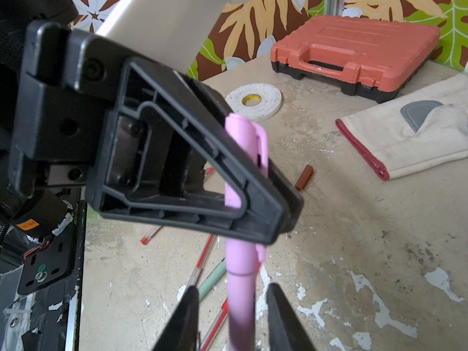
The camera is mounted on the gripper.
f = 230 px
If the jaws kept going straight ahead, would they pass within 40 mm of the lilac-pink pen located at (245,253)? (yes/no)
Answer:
yes
